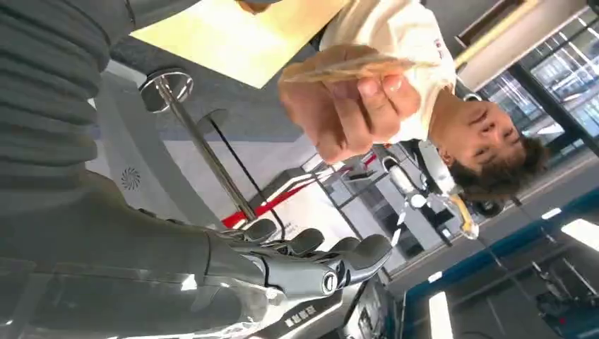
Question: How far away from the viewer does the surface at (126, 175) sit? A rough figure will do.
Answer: ~1.2m

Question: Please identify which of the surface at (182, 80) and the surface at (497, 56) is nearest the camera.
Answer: the surface at (182, 80)

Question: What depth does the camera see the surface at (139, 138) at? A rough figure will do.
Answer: ~1.3m

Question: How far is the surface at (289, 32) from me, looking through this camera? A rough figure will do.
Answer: ~0.6m

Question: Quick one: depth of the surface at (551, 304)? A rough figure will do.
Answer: ~1.7m

